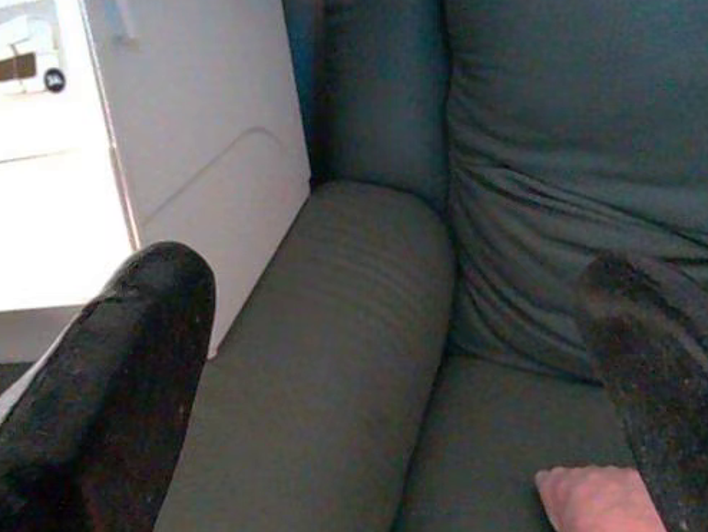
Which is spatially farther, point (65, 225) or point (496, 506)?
point (496, 506)

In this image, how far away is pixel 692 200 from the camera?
0.51 m

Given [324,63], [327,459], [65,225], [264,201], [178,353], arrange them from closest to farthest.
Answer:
[178,353], [65,225], [327,459], [264,201], [324,63]

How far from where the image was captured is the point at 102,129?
0.29m

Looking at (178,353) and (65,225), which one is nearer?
(178,353)

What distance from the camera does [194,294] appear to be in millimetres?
89

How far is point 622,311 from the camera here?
8.4 cm

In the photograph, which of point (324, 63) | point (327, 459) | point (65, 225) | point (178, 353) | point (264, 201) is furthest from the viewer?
point (324, 63)

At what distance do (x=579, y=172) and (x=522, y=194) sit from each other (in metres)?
0.06

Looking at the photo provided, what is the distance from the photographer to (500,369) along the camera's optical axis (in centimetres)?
60.0

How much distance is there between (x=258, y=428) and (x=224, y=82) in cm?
25.4

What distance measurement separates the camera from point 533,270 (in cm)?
56.9

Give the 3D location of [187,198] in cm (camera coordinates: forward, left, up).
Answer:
(37.9, 10.9, 4.4)

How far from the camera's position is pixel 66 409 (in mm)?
60

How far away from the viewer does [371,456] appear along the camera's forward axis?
0.42 m

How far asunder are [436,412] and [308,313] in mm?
177

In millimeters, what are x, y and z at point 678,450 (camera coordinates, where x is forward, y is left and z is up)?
(72, -40, -23)

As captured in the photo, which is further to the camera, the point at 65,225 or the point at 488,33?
the point at 488,33

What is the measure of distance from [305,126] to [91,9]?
414mm

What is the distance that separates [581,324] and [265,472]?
304 mm

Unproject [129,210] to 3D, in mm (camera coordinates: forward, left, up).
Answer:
(313, 121, 30)

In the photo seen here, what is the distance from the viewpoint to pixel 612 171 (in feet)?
1.73

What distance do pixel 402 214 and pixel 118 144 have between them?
1.160ft
